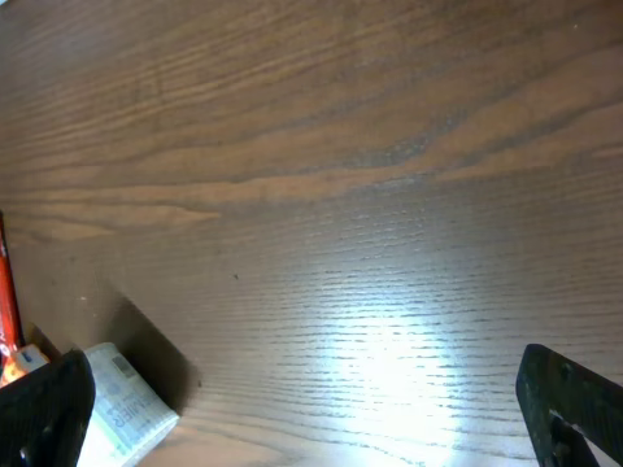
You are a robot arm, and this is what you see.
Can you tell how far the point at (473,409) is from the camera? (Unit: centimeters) 24.7 cm
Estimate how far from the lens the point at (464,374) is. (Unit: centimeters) 24.5 cm
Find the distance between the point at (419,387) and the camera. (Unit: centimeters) 25.7 cm
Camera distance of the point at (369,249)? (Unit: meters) 0.252 m
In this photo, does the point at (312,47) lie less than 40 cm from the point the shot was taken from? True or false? true
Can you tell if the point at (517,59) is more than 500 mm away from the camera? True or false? false
